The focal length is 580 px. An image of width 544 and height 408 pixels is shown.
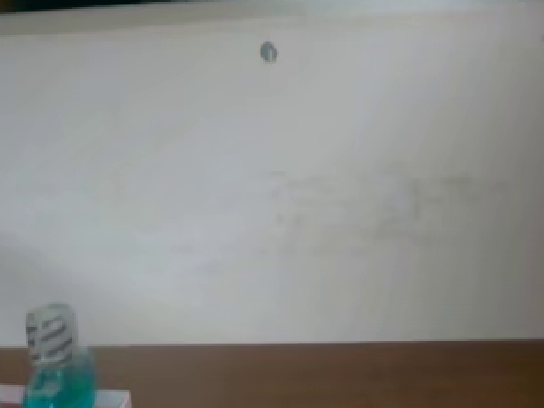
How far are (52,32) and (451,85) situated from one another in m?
0.42

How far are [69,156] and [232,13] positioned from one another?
0.24 meters

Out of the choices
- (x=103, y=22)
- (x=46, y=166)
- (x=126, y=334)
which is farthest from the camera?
(x=126, y=334)

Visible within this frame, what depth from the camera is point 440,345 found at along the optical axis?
668 millimetres

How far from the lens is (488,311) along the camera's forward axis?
66.8 cm

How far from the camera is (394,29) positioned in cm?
59.1

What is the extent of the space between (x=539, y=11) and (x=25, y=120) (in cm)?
55.1

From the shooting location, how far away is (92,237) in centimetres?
65.6

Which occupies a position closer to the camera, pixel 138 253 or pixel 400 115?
pixel 400 115

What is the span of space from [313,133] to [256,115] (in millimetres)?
63

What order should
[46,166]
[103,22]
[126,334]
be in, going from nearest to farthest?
[103,22]
[46,166]
[126,334]

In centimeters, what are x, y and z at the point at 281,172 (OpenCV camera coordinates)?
(1.0, -3.5, 63.1)

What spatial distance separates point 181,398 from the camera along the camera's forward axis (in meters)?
0.57

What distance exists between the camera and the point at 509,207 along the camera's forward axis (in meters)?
0.64

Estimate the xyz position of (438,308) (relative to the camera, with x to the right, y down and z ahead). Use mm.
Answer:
(190, 119, 668)

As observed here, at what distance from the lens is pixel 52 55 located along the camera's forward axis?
0.60 meters

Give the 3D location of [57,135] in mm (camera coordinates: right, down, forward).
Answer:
(-240, -77, 626)

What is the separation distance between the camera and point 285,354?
65.8 cm

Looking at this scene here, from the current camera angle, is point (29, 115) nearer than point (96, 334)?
Yes

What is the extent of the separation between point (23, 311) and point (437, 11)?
0.58 m

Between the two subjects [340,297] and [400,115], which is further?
[340,297]

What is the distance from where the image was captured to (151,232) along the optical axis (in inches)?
25.70

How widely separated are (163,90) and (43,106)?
137 mm
